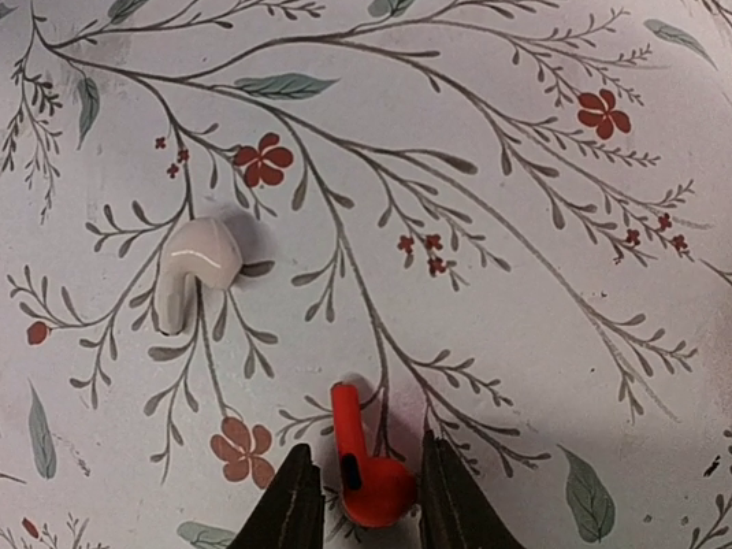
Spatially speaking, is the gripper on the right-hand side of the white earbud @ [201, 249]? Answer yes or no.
yes
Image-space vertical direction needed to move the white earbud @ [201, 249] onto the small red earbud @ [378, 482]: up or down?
down
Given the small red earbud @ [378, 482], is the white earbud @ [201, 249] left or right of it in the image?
left
